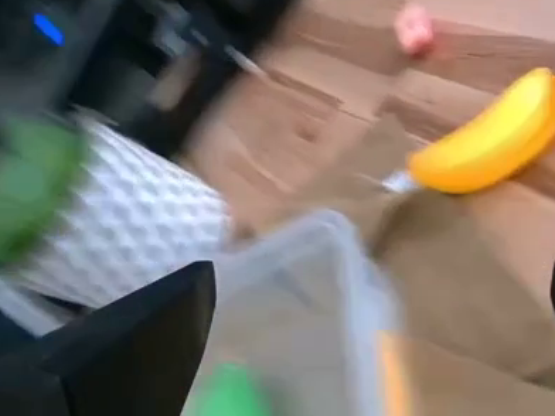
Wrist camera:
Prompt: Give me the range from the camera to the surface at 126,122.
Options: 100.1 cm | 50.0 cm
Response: 50.0 cm

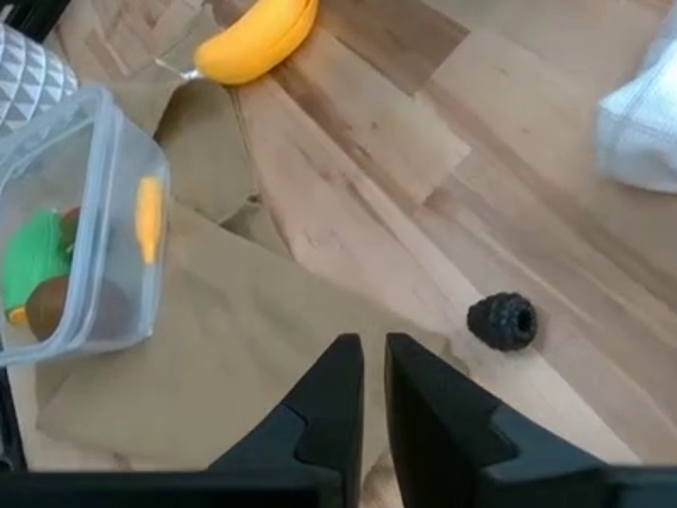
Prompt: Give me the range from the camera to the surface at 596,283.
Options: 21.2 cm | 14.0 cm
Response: 21.2 cm

